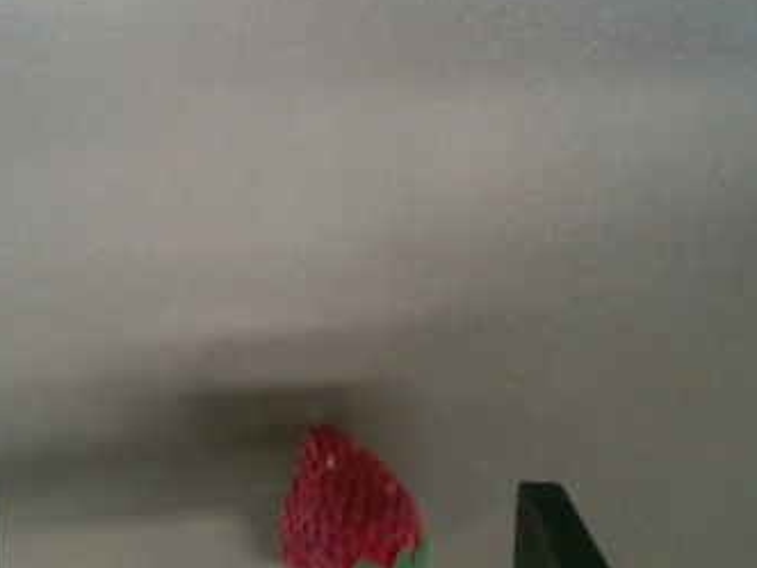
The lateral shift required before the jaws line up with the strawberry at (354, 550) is 18 millimetres to the right.
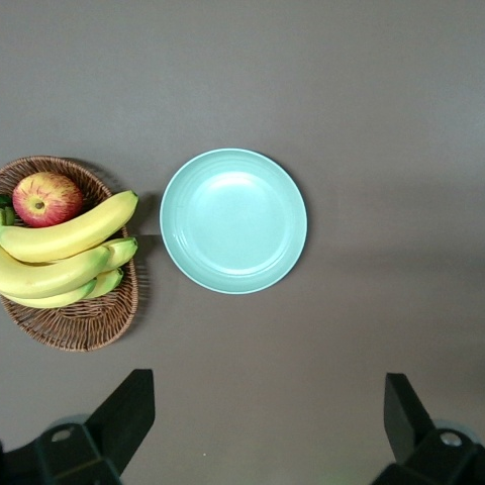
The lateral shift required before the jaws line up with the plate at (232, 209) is 76 millimetres to the left.
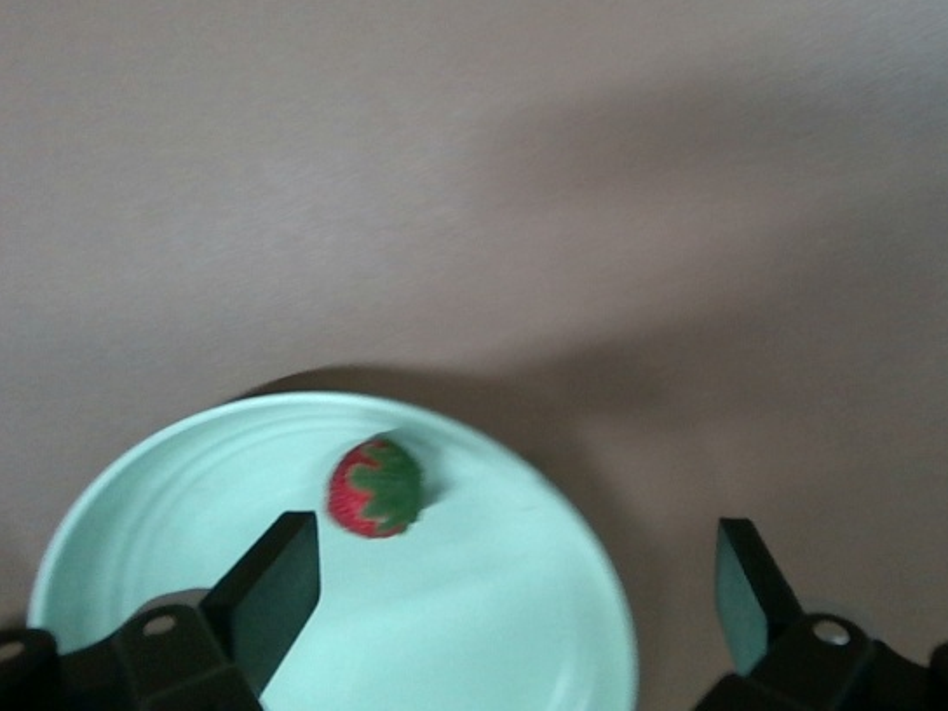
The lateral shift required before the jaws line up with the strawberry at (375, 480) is 47 millimetres to the left.
